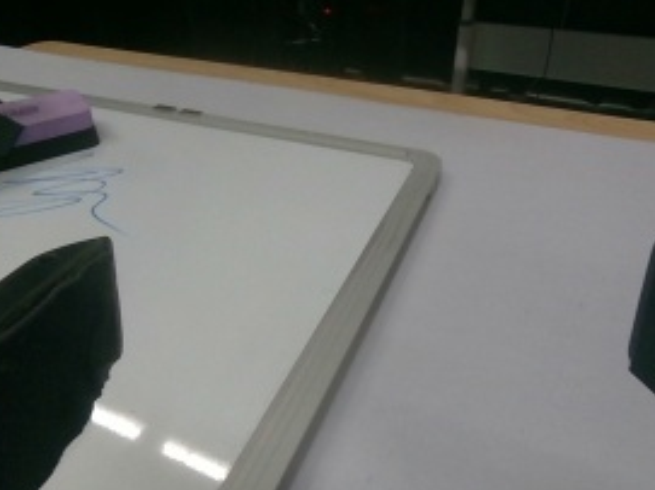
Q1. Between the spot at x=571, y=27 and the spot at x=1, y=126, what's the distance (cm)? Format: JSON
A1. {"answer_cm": 178.1}

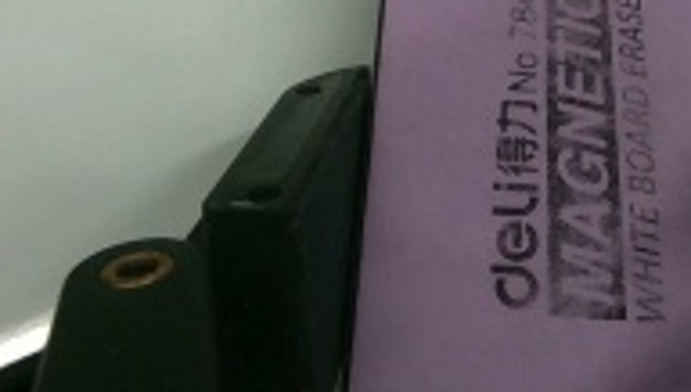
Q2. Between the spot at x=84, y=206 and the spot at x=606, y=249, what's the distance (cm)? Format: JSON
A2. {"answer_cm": 7.8}

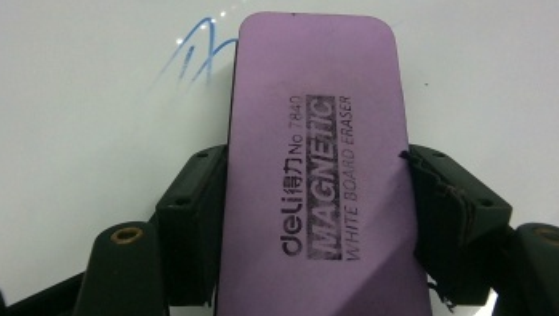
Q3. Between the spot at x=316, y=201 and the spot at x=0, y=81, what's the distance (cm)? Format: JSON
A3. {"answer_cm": 14.3}

